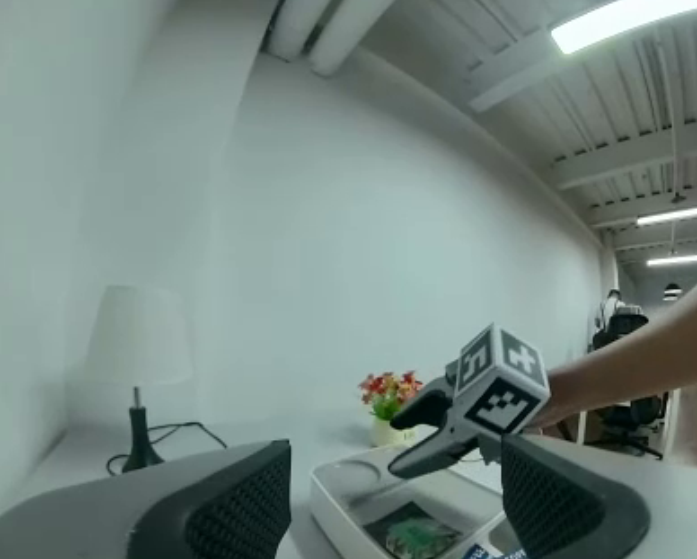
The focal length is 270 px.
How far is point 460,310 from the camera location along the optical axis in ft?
5.232

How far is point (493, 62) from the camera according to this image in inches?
57.85

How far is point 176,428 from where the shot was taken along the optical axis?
65.7cm

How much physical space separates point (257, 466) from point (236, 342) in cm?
104.3

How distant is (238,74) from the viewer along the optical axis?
91.3 cm

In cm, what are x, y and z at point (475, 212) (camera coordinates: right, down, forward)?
(87.8, -48.2, 175.5)

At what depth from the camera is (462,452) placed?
0.228m

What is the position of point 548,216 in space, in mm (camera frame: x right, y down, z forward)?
(2101, -712, 2391)

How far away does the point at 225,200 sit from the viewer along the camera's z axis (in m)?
1.042

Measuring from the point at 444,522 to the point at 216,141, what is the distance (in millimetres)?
1143

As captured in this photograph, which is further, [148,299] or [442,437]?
[148,299]

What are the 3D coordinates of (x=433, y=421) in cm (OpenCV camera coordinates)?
(10.6, 18.3, 30.9)

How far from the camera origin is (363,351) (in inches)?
49.37

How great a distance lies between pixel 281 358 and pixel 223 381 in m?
0.241

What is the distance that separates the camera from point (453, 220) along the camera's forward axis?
163.4 centimetres

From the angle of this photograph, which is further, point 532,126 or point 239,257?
point 532,126

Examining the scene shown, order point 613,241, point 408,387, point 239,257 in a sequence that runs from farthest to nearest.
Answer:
point 613,241 > point 239,257 > point 408,387

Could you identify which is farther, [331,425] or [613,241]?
[613,241]

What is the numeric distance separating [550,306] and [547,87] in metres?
2.037

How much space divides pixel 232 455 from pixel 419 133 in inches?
72.87

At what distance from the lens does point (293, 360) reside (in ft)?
3.612

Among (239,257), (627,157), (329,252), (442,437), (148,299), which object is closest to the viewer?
(442,437)

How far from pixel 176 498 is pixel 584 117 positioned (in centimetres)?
316.5
